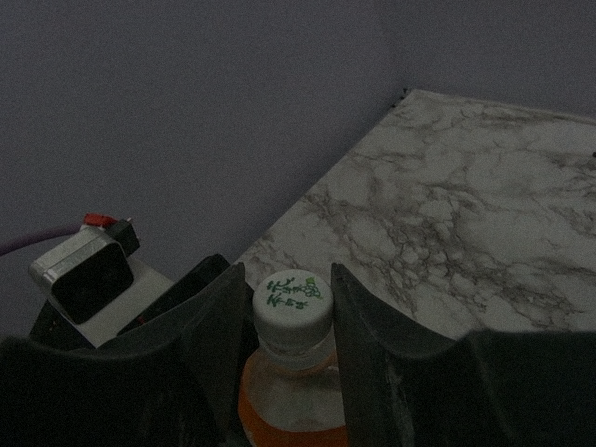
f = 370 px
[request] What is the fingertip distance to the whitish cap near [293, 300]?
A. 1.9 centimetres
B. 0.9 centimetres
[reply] A. 1.9 centimetres
